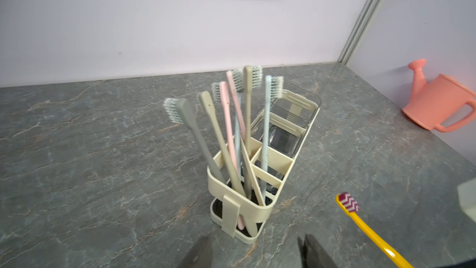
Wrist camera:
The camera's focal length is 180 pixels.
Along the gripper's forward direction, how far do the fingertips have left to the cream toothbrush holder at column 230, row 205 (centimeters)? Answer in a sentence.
Depth-wise, along the approach, the cream toothbrush holder at column 230, row 205 lies in front of the fingers by 7.9 cm.

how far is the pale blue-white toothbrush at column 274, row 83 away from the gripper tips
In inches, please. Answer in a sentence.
From the end effector fingertips to the pale blue-white toothbrush at column 274, row 83 it is 5.0 in.

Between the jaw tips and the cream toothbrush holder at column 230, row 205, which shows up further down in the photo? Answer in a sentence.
The jaw tips are further down in the photo.

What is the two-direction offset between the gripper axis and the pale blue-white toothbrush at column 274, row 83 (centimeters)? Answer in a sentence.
The alignment correction needed for the pale blue-white toothbrush at column 274, row 83 in the end effector's frame is 2.0 cm to the right and 6.3 cm up.

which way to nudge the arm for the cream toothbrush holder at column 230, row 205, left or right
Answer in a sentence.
In this image, the cream toothbrush holder at column 230, row 205 sits on the gripper's left.

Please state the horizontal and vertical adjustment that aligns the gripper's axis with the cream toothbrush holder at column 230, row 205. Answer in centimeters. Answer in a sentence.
In the tool frame, pointing the fingers straight at the cream toothbrush holder at column 230, row 205 calls for a shift of 2.4 cm to the left and 5.0 cm down.

